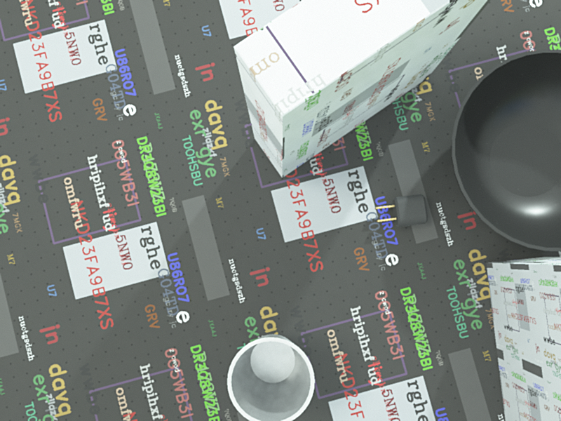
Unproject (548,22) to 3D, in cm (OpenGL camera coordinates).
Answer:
(27.5, 19.3, -63.6)

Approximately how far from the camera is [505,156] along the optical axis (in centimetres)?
62.2

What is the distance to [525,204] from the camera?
0.616 m

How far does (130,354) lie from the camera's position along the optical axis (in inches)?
24.09

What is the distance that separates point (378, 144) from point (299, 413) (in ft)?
0.906

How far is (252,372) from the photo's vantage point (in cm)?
60.1

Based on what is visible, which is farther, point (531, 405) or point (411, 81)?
point (411, 81)

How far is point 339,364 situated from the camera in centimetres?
61.1

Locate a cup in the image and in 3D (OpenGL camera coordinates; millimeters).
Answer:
[271, 379], at (-9, -166, -606)

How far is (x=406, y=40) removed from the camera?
0.376m

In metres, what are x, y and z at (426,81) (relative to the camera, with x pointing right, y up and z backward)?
(0.148, 0.132, -0.632)

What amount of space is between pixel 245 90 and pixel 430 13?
14.1 cm

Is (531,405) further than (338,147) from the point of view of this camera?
No

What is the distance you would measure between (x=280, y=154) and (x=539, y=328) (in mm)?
252

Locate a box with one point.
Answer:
(340, 67)

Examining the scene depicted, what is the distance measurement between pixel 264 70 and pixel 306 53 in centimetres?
2.6

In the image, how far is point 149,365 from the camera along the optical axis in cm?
61.1

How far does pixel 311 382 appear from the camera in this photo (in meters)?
0.504

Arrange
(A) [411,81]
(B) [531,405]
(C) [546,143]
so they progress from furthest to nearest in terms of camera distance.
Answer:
(C) [546,143] → (A) [411,81] → (B) [531,405]
